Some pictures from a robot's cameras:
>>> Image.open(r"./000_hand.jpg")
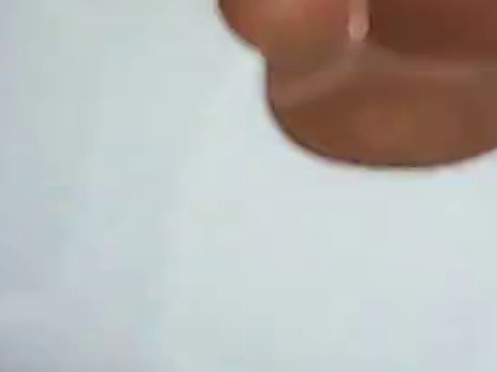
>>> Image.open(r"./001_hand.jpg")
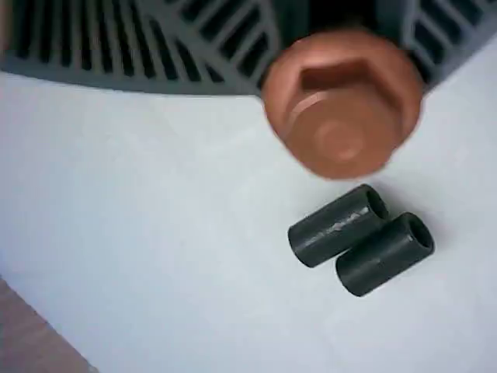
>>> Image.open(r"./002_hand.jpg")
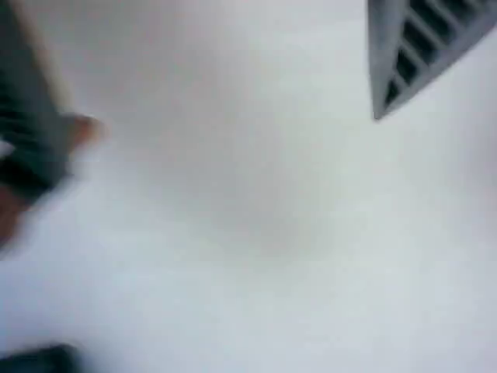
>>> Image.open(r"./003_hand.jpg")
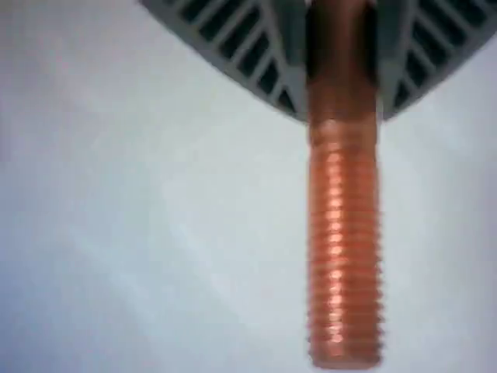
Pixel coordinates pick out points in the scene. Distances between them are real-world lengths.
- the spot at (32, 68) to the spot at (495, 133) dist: 8.8 inches
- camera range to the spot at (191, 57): 6.2 inches
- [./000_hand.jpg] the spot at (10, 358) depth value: 9.7 inches
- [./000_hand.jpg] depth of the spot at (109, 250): 9.7 inches
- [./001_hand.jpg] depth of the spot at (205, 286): 8.6 inches
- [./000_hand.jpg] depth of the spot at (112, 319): 9.9 inches
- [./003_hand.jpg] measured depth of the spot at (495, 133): 7.0 inches
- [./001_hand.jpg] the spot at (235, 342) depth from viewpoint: 8.2 inches
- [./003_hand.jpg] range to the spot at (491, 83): 6.5 inches
